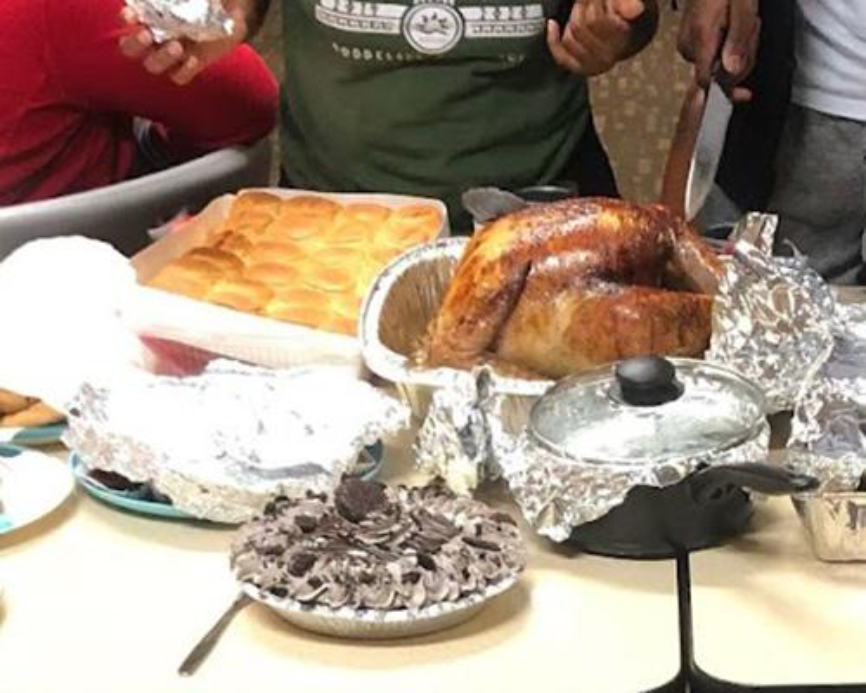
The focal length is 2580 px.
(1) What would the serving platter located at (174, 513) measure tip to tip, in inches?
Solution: Looks like 10 in.
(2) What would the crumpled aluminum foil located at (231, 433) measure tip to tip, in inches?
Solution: Looks like 12 in.
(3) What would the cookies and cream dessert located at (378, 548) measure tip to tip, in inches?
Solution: Looks like 9 in.
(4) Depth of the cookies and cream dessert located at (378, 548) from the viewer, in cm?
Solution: The depth is 205 cm.
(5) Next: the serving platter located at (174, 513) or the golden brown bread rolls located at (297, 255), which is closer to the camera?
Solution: The serving platter is nearer the lens.
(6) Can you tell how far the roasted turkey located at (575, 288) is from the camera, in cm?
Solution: 227 cm, roughly.
